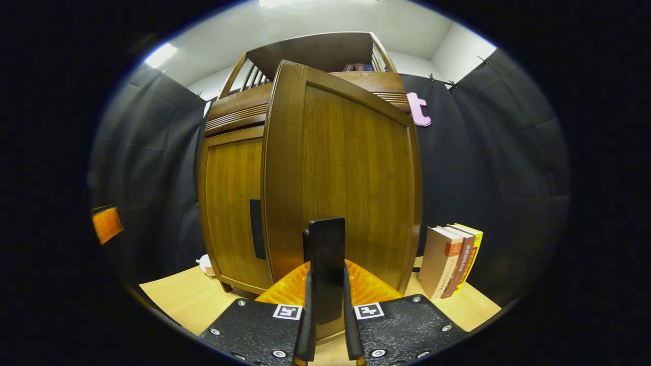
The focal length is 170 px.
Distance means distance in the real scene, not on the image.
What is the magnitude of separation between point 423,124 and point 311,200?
0.987 metres

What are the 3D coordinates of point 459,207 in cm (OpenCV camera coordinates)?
(79.0, 14.1, 72.2)

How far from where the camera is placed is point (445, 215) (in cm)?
74.5

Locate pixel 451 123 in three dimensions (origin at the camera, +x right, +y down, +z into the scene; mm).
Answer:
(821, -476, 757)

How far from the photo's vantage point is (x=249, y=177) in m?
0.355

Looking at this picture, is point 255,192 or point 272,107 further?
point 255,192

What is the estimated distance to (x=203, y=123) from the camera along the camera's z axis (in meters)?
0.967

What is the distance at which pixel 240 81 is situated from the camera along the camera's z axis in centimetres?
102.2

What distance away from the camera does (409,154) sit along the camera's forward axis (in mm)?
286

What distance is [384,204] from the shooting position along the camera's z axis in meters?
0.235

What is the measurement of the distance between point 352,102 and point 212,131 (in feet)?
1.390

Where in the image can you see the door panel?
(346,178)

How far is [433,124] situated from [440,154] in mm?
227

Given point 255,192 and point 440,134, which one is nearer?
point 255,192

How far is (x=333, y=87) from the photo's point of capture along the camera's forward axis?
0.178m

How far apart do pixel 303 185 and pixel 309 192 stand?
0.010m

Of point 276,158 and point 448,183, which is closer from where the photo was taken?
point 276,158

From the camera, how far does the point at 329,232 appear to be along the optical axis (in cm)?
12.1
